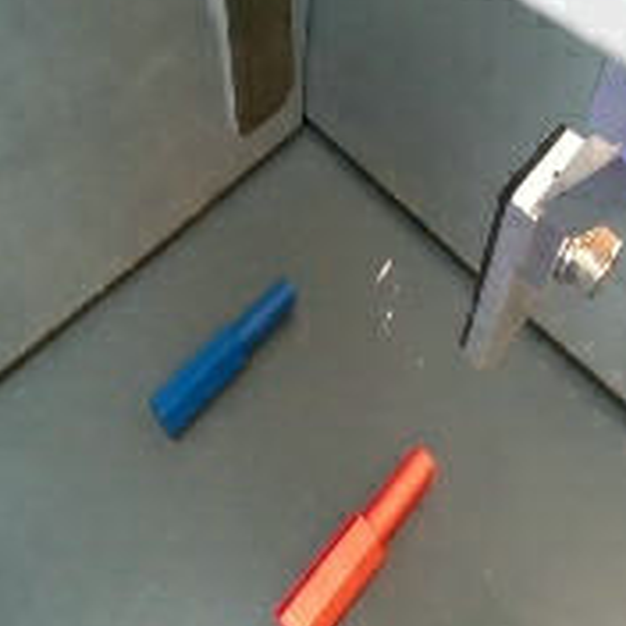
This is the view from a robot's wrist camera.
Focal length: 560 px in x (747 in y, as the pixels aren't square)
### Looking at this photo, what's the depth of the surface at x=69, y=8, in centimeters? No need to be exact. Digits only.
34

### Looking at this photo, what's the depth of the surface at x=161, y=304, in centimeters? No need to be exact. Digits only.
37

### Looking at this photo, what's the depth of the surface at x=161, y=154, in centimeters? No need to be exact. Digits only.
38

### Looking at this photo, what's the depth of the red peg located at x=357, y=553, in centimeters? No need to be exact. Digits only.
27

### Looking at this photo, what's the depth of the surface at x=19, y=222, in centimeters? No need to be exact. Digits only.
34

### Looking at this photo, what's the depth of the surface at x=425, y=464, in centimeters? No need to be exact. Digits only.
29

